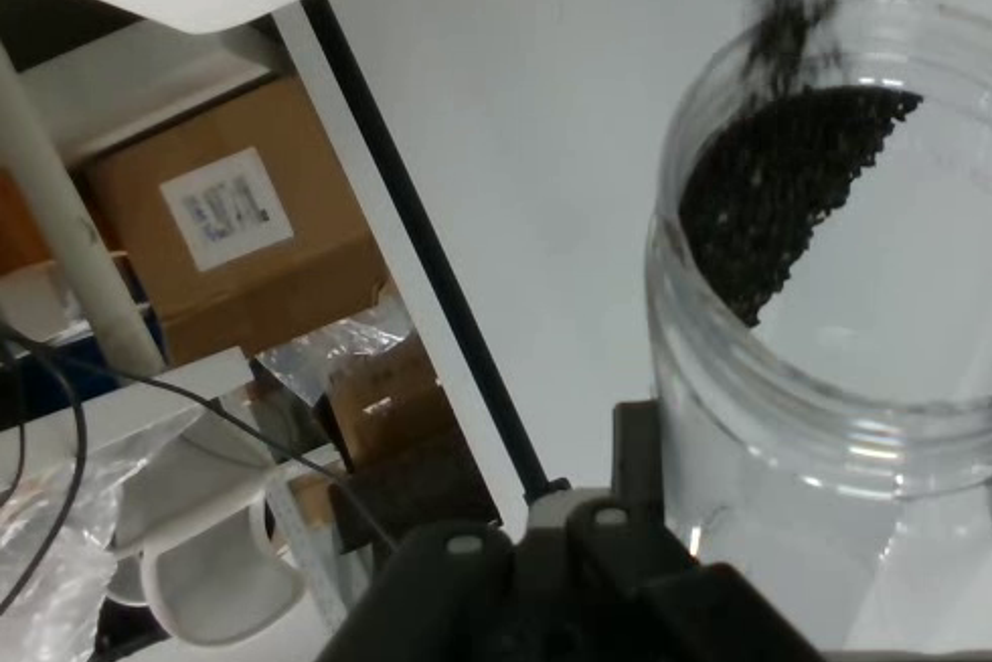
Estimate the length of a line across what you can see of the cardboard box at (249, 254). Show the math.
Actual size ~ 23.4 cm
Edge pixels: (189, 121), (287, 338)
Apparent size = sqrt((287 - 189)**2 + (338 - 121)**2) = 238 px
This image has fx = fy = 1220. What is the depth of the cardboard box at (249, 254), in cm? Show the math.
Depth = focal length * actual size / apparent size = 1220 * 23.4 / 238 = 119.9 cm
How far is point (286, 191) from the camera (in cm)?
122.0
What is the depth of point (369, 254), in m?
1.221
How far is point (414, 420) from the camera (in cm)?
169.3
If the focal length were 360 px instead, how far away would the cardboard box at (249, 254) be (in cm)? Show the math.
Depth = focal length * actual size / apparent size = 360 * 23.4 / 238 = 35.4 cm
